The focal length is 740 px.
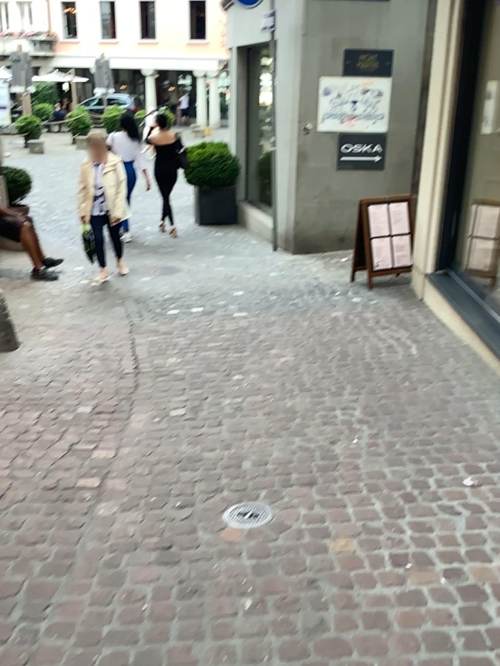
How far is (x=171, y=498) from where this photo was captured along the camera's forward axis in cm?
316

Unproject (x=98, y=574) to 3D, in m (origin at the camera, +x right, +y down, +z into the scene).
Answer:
(-0.54, 0.86, 2.60)

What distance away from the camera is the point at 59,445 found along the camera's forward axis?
3.67m

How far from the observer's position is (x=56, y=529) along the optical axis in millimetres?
2902

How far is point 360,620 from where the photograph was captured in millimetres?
2314

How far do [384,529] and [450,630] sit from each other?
0.63 meters

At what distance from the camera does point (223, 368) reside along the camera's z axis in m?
4.84

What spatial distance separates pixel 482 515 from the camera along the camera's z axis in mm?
2948

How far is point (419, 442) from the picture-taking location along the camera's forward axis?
365 centimetres

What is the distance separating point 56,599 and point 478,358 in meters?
3.33

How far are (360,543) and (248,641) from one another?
70 centimetres

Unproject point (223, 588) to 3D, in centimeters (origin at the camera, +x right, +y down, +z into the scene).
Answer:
(-9, 87, 250)

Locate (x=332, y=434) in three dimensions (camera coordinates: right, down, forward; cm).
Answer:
(42, 52, 376)

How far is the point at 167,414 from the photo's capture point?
4.10 m

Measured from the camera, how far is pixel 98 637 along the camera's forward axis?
2262 millimetres
